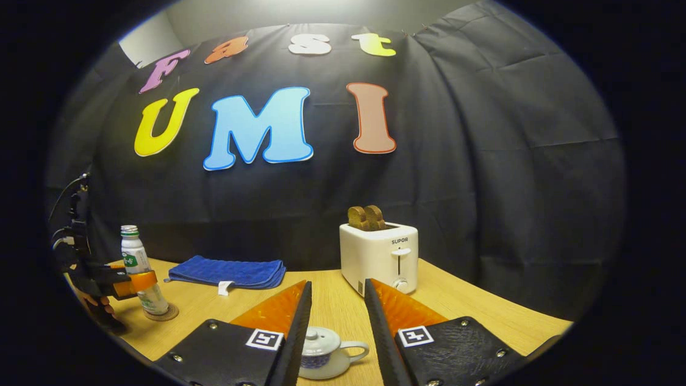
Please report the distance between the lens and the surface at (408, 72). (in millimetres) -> 681mm
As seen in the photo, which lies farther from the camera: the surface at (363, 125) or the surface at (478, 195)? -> the surface at (363, 125)
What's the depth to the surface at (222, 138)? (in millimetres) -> 519mm
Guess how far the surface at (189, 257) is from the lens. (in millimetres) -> 495mm
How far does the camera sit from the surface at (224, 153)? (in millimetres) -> 517mm
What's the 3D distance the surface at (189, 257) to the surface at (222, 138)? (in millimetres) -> 490mm
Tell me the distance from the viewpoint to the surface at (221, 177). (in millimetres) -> 515mm
